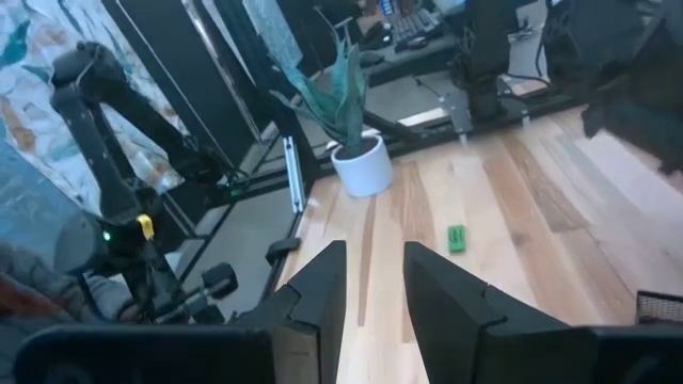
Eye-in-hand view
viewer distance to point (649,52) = 25 cm
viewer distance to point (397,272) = 43 cm
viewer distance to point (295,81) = 56 cm
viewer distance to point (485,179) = 52 cm
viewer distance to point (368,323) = 39 cm
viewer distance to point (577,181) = 44 cm
